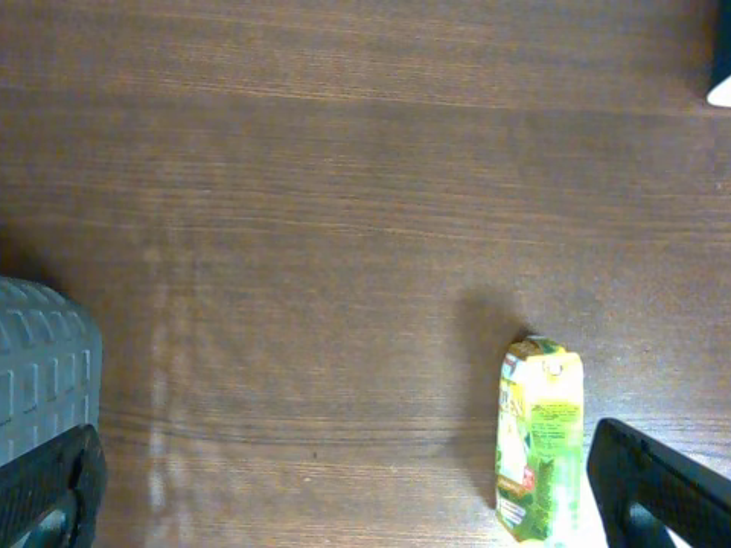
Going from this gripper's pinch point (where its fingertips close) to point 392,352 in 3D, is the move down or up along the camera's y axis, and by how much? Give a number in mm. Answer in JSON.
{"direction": "down", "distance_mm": 26}

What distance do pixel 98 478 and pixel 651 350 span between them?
403 mm

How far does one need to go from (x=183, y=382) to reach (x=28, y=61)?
0.919 feet

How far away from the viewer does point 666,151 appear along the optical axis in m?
0.395

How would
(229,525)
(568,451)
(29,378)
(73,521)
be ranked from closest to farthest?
(73,521)
(29,378)
(568,451)
(229,525)

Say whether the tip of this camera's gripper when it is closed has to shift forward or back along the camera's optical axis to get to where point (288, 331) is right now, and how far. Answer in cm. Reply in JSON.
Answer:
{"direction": "forward", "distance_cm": 28.4}

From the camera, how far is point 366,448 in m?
0.378

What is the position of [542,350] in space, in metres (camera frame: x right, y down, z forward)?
(0.123, 0.054, 0.347)

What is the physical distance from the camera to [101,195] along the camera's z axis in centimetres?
37.6

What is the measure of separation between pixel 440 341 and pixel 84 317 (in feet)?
0.873

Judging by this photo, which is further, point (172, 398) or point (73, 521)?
point (172, 398)

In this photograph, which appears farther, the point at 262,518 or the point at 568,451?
the point at 262,518

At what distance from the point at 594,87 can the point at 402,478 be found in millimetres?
341

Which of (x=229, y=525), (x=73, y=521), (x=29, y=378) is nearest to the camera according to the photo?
(x=73, y=521)

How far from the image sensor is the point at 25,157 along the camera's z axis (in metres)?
0.375

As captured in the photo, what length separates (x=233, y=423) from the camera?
375 millimetres

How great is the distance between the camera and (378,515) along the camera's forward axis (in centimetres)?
37.7

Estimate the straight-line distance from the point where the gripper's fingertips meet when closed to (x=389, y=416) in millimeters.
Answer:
295

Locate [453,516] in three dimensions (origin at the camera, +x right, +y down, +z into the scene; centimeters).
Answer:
(6.7, 18.7, 37.9)

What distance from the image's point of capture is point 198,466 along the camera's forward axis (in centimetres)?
37.3

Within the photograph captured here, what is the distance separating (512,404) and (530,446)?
0.119ft

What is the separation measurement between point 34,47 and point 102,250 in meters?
0.170

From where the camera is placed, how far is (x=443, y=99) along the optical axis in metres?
0.389

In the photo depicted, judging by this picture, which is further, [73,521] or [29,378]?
[29,378]

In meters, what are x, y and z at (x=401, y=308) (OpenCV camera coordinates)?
(0.027, 0.026, 0.383)

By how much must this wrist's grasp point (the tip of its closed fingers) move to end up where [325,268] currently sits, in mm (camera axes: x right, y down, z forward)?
(-28, -38, 286)

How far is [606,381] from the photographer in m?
0.387
